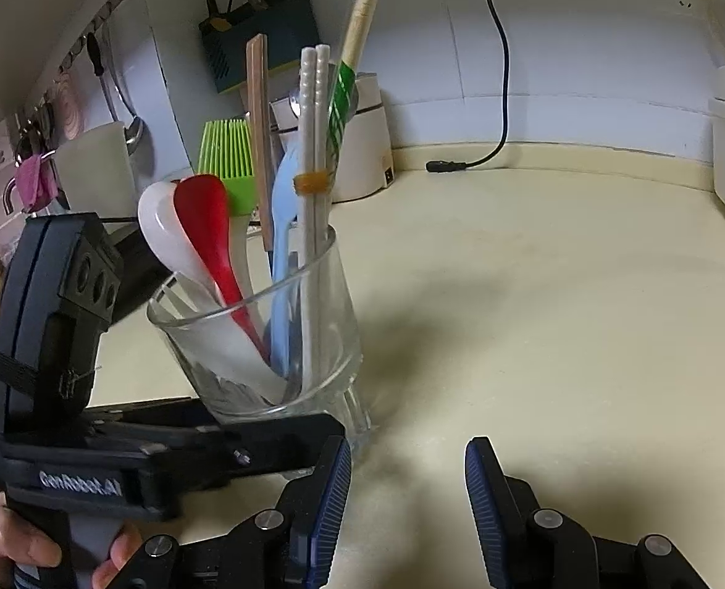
Quick one: depth of point x=448, y=164 (inches)? Answer in JSON. -> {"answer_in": 23.2}
please estimate depth for point x=118, y=304
[inches] Answer in JSON. -> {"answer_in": 17.3}
For point x=633, y=572 and point x=593, y=420, which is farther from the camera? Answer in JSON. -> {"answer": "point x=593, y=420"}
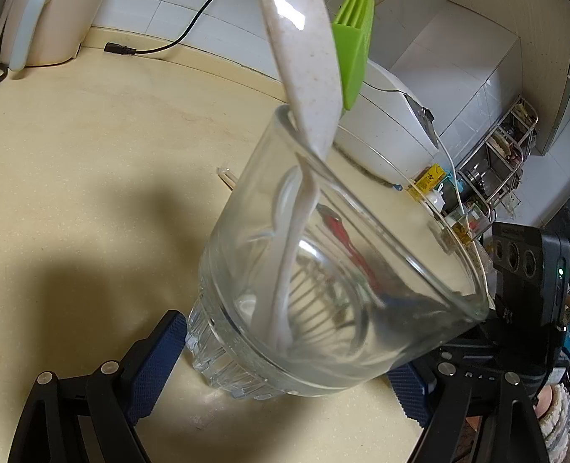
Quick one: depth of point x=384, y=404 (inches)? Answer in JSON. -> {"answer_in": 5.6}
please estimate depth for point x=177, y=444
[inches] Answer in JSON. -> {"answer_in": 2.9}
For point x=112, y=281 and point x=208, y=148, which is farther from the camera? Answer in JSON. -> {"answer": "point x=208, y=148"}
